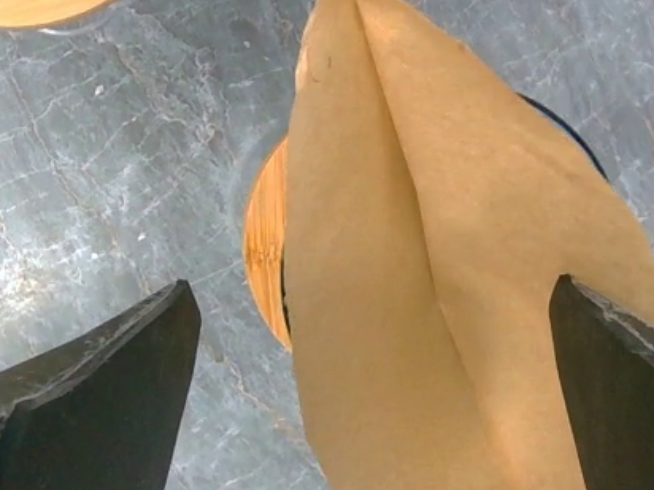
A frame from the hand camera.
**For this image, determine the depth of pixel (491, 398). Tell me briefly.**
Approximately 157 mm.

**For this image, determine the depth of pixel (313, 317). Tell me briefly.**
Approximately 138 mm.

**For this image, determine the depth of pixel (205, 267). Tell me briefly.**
Approximately 358 mm.

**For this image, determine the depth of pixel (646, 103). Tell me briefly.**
Approximately 405 mm.

